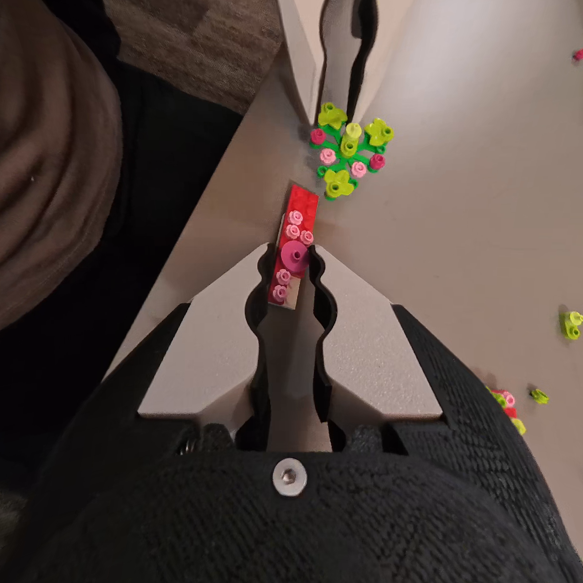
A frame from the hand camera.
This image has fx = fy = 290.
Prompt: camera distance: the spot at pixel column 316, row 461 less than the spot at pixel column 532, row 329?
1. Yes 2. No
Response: 1

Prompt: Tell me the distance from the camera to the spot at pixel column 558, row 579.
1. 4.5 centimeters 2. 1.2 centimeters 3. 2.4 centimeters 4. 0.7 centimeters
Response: 1

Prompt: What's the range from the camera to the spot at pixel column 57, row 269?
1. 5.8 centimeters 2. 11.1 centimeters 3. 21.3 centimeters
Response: 3

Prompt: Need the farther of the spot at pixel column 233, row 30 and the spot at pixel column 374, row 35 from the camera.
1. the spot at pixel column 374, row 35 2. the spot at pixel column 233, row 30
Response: 2

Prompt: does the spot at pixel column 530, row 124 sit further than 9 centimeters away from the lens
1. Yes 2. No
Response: 1

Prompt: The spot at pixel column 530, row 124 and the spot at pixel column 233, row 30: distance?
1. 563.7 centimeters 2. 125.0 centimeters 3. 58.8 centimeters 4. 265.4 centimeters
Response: 2

